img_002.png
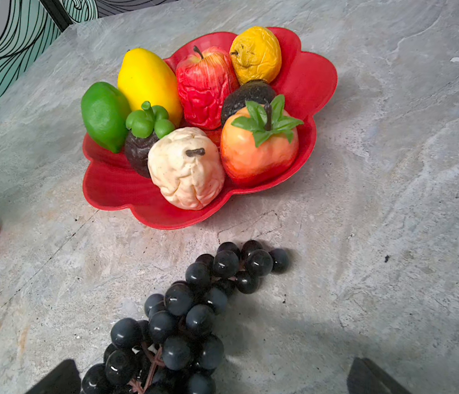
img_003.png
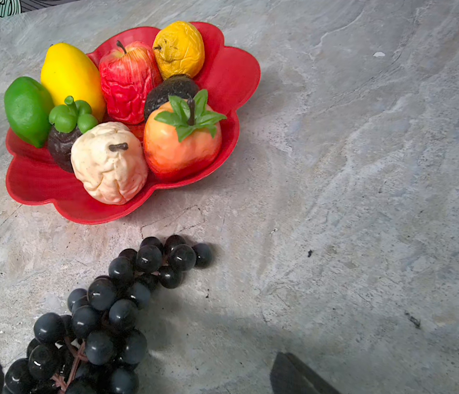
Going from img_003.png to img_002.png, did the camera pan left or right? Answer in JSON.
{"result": "left"}
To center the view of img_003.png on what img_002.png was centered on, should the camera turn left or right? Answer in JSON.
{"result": "left"}
